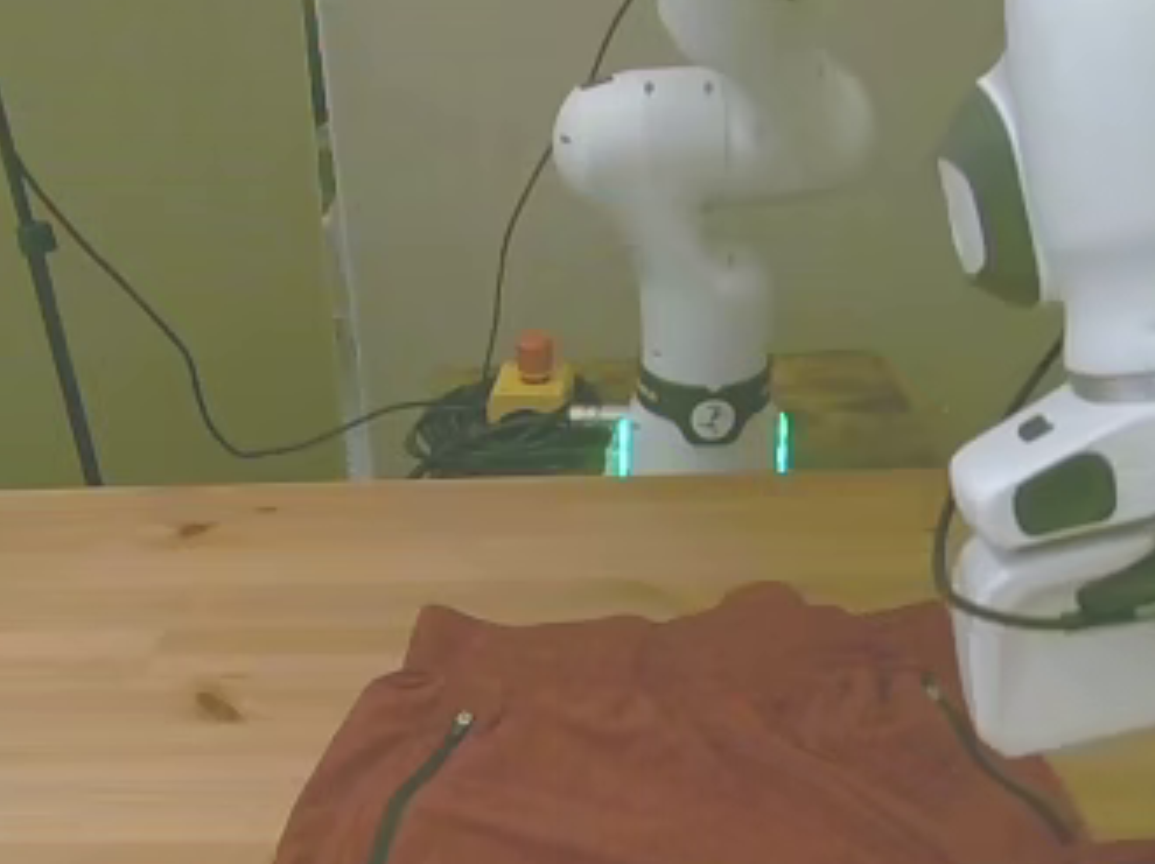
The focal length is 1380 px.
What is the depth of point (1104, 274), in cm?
41.9
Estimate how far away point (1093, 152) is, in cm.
40.3
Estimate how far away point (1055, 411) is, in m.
0.460
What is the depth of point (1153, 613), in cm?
45.3
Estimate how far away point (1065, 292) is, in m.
0.446
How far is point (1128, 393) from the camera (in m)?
0.424
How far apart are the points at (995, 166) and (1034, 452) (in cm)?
10.0
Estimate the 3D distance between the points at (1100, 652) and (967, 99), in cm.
20.1
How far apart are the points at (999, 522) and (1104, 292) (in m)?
0.077
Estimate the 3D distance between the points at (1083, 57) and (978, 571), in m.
0.158
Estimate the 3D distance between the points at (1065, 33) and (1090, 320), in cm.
8.6
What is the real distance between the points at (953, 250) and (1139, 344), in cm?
13.6
